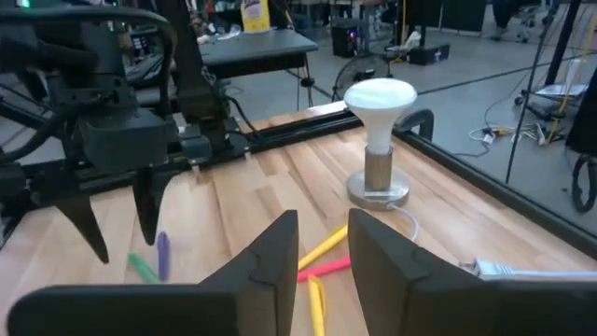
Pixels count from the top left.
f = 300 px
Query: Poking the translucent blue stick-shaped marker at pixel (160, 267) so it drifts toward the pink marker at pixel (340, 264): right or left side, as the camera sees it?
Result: left
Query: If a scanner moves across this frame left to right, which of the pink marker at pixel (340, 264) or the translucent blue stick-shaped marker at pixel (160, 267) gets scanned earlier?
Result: the translucent blue stick-shaped marker
